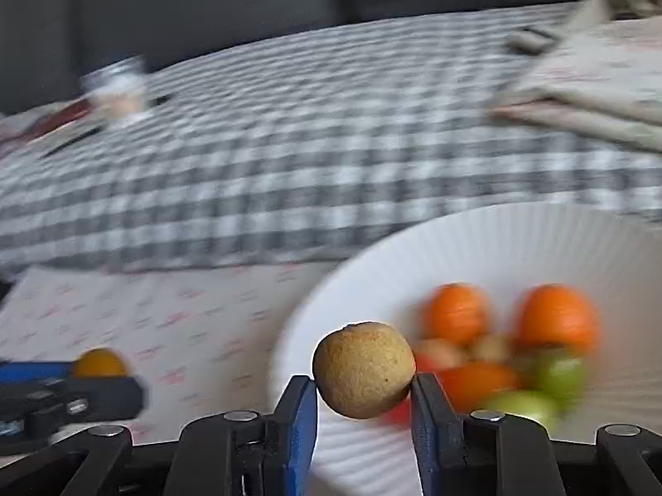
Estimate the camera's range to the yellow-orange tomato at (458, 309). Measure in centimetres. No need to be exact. 31
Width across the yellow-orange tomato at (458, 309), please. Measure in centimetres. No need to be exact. 3
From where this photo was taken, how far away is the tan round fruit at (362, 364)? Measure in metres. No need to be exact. 0.14
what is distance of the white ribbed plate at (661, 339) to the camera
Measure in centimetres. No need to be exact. 26
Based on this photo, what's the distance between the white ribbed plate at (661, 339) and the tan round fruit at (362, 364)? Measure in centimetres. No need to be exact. 19
